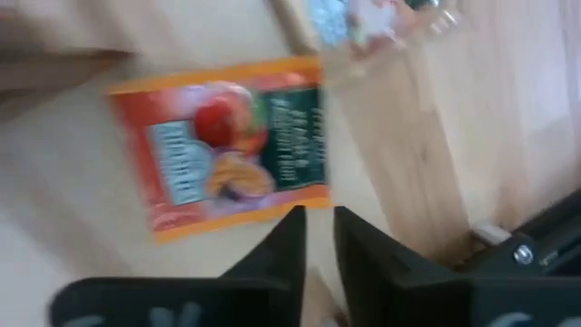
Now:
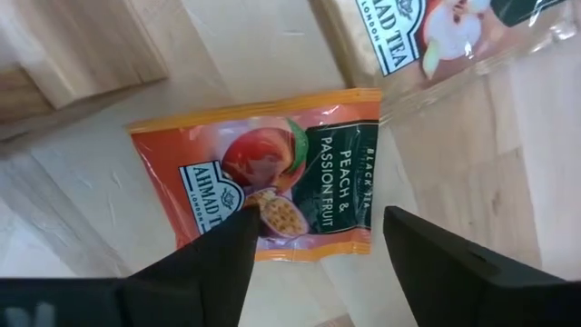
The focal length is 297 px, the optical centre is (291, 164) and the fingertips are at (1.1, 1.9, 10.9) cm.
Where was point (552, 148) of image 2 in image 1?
[459, 108]
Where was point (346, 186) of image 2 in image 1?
[303, 144]
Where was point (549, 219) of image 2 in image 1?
[465, 166]
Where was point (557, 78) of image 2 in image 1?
[457, 52]
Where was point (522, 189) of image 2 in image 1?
[442, 143]
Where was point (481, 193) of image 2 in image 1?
[412, 147]
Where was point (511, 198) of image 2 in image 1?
[435, 150]
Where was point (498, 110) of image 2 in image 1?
[418, 79]
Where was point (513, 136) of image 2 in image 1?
[430, 99]
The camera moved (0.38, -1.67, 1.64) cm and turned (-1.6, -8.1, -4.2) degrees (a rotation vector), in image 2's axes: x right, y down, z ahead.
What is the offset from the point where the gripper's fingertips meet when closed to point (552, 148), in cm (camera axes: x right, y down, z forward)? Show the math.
In image 1: (459, 108)
Lens distortion: small
Without the rotation = (459, 108) rotated by (1.6, 8.1, 4.2) degrees = (525, 109)
Parallax in y = 109 − 148 = -39 px
Pixels from centre = 109 − 164 = -55 px
Depth = (focal length × move down − pixels from centre × move ahead) ÷ parallax = (297 × (-1.67) − (-55) × 1.64) ÷ (-39) = (-495.99 − (-90.2)) ÷ (-39) = -405.79 ÷ (-39) = 10.4 cm
Right of the camera ≈ 9.3 cm
Down from the camera ≈ -0.6 cm
From the fingertips = (right, down, depth) − fingertips = (9.3, -0.6, 10.4) − (1.1, 1.9, 10.9) = (8.2, -2.5, -0.5) cm
Is that point where the fingertips would close? no
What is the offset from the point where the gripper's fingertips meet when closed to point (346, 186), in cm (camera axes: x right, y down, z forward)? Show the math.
In image 1: (303, 144)
Lens distortion: small
Without the rotation = (303, 144) rotated by (1.6, 8.1, 4.2) degrees = (347, 138)
Parallax in y = 138 − 186 = -48 px
Pixels from centre = 138 − 164 = -26 px
Depth = (focal length × move down − pixels from centre × move ahead) ÷ parallax = (297 × (-1.67) − (-26) × 1.64) ÷ (-48) = (-495.99 − (-42.64)) ÷ (-48) = -453.35 ÷ (-48) = 9.4 cm
Right of the camera = (x − centre x) × depth ÷ focal length = (346 − 291) × 9.4 ÷ 297 = 1.7 cm
Down from the camera = (y − centre y) × depth ÷ focal length = (186 − 164) × 9.4 ÷ 297 = 0.7 cm
From the fingertips = (right, down, depth) − fingertips = (1.7, 0.7, 9.4) − (1.1, 1.9, 10.9) = (0.6, -1.2, -1.5) cm
Is that point where the fingertips would close? maybe
